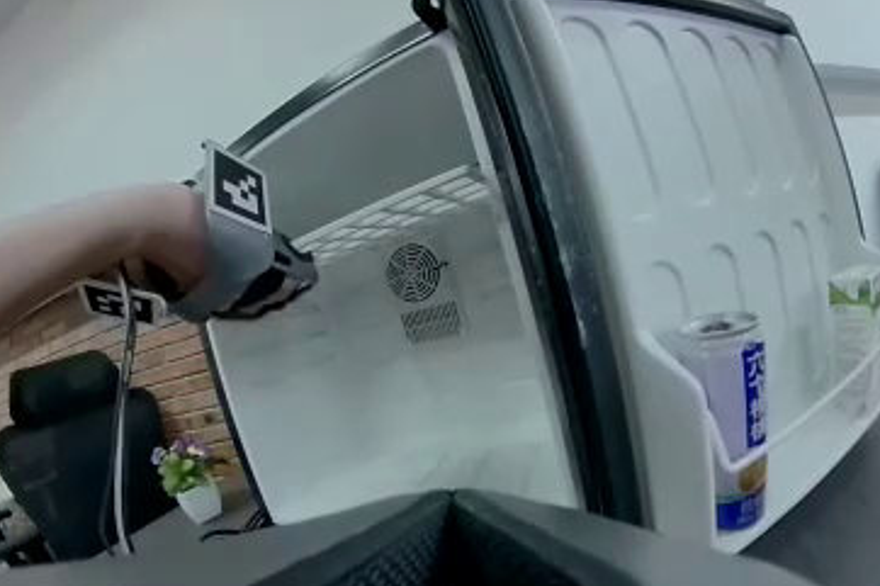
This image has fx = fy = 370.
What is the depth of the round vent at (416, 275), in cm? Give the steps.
Physical size ~ 8.3 cm
Endpoints: (393, 252), (435, 294)
Size in pixels = sqrt((435 - 393)**2 + (294 - 252)**2) = 59 px
Depth = focal length * physical size / size in pixels = 370 * 8.3 / 59 = 52.1 cm
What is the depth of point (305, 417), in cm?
47.4
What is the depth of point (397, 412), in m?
0.55
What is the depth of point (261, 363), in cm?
43.7
